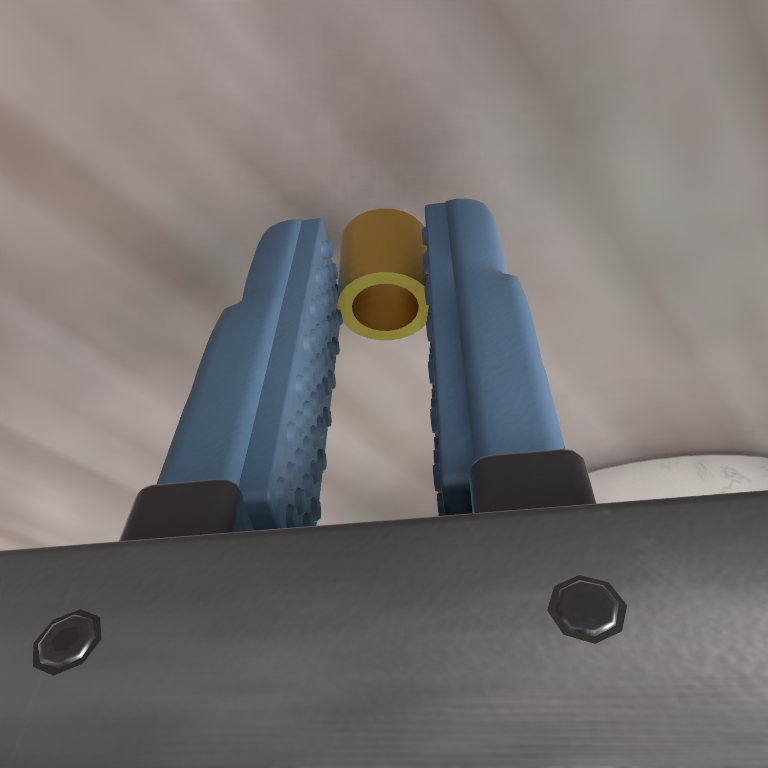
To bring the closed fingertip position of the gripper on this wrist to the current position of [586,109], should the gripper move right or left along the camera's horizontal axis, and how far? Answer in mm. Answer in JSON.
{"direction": "right", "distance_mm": 35}

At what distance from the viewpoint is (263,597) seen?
0.05 meters

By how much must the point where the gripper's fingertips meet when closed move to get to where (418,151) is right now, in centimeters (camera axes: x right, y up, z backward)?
(0.7, 2.1, -0.8)

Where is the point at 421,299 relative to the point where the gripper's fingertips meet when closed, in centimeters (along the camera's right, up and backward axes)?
(0.7, -0.7, 0.3)

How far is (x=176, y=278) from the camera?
5.94 inches

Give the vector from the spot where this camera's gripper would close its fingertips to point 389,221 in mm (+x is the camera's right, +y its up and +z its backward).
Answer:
(1, 6, 0)

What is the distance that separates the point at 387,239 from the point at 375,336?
1.7 centimetres

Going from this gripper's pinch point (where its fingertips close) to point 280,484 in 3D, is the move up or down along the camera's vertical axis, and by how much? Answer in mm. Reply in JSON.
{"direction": "down", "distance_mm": 31}

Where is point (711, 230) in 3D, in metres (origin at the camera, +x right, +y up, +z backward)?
(0.065, 0.031, -0.142)

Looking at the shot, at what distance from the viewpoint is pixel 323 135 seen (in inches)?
4.93

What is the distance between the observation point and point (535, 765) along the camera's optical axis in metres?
0.04

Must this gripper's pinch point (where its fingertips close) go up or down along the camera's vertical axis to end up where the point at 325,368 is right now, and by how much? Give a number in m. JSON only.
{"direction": "down", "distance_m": 0.019}

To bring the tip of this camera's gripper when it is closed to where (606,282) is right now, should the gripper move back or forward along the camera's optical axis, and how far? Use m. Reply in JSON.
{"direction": "forward", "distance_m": 0.033}

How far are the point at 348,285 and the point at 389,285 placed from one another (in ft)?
0.06

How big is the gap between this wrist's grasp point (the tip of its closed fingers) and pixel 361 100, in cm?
2.7

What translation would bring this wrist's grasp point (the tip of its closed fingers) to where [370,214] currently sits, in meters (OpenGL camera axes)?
(-0.002, 0.008, -0.002)

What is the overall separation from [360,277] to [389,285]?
0.02 metres

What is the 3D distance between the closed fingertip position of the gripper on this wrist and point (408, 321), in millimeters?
12

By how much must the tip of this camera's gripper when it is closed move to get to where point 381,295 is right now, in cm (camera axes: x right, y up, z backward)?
(0.0, -0.5, -0.8)

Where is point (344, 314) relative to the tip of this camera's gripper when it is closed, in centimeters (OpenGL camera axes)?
(-0.6, -1.0, 0.0)
